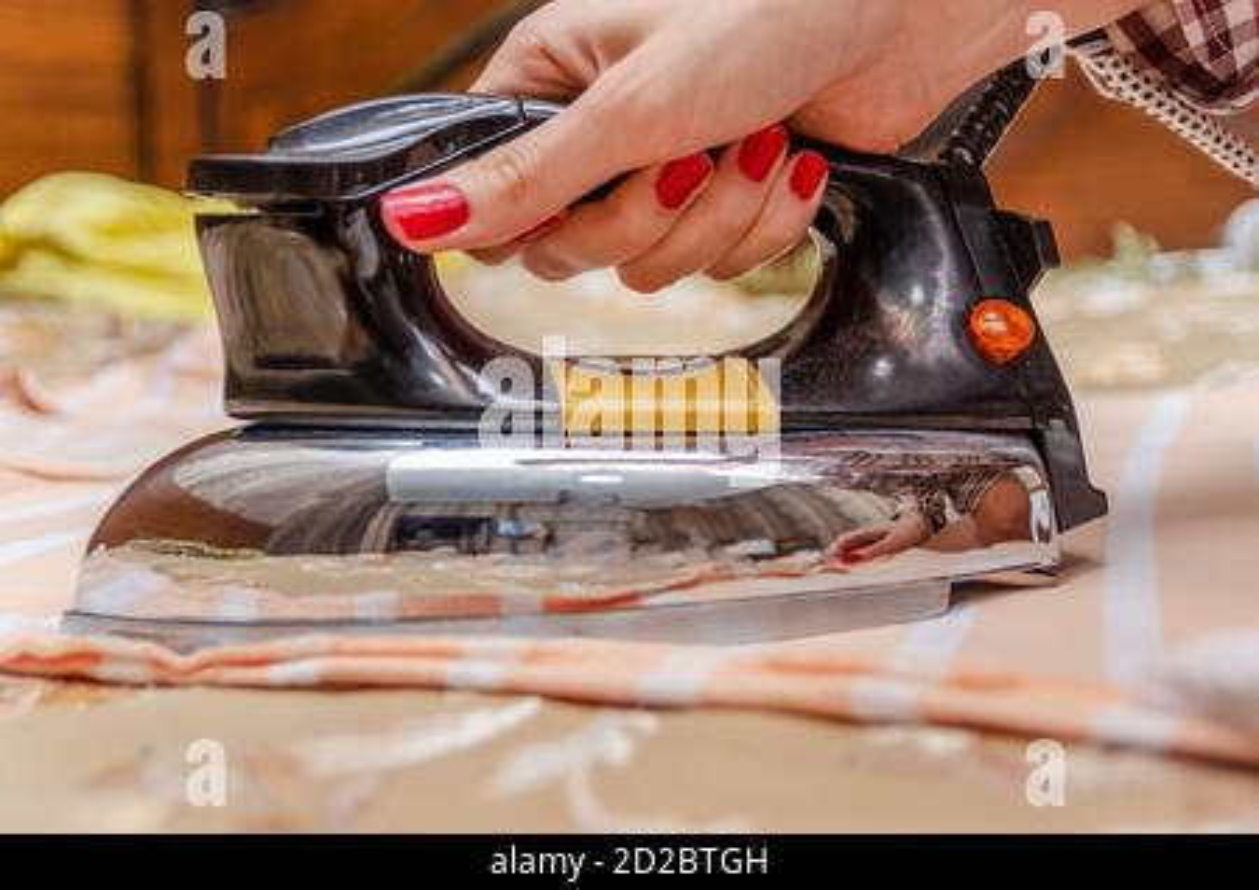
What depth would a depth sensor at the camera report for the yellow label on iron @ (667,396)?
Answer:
22.8 inches, roughly.
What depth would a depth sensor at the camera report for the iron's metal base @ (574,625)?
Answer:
20.0 inches, roughly.
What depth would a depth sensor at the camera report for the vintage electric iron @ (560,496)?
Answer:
20.8 inches, roughly.
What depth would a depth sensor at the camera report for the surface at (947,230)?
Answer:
22.9 inches, roughly.
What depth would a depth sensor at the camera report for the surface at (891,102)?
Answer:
24.5 inches, roughly.
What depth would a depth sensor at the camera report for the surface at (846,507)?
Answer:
21.0 inches, roughly.
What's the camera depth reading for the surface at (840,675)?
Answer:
17.8 inches, roughly.
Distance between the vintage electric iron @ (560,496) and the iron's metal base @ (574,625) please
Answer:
Around 1.3 inches.
